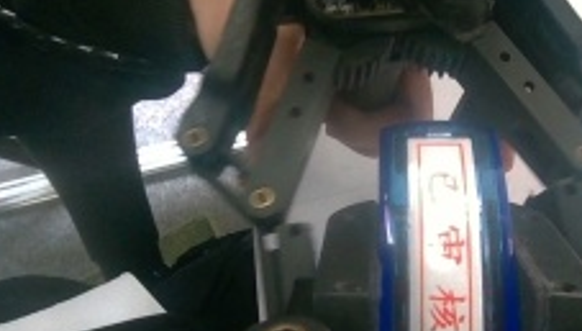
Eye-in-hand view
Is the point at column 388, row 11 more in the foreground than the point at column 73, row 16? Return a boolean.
True
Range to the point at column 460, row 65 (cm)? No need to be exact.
Roughly 15 cm
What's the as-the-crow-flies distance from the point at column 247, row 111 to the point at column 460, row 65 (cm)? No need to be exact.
Roughly 6 cm
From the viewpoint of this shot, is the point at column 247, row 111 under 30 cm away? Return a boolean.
True
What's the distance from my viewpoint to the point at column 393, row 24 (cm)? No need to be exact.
Roughly 15 cm
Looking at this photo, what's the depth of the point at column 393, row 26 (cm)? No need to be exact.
Roughly 15 cm
